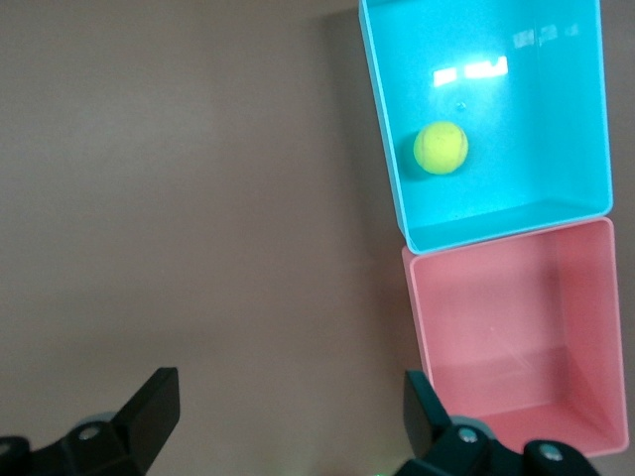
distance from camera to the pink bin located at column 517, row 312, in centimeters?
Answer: 57.2 cm or so.
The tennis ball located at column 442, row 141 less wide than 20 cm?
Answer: Yes.
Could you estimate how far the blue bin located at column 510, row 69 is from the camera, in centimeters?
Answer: The depth is 50.7 cm.
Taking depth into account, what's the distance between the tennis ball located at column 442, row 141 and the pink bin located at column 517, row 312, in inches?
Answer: roughly 11.6 in
